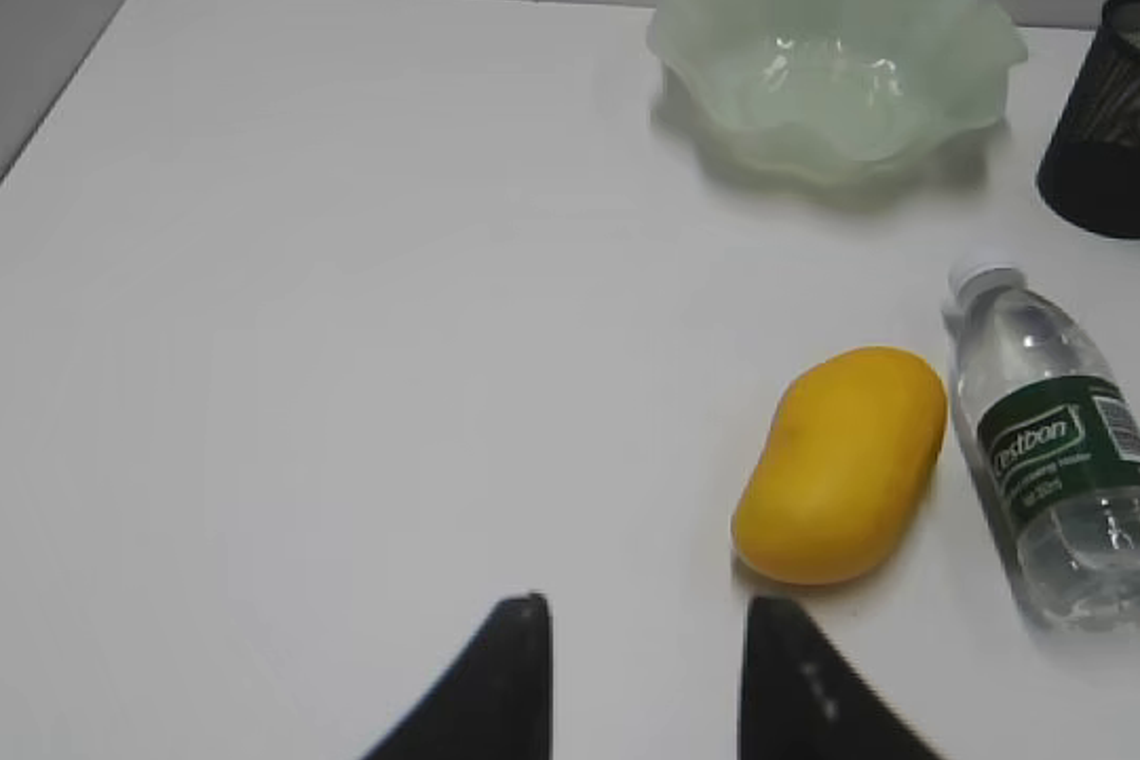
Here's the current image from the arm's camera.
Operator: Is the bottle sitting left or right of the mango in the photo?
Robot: right
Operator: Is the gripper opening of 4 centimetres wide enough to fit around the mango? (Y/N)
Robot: N
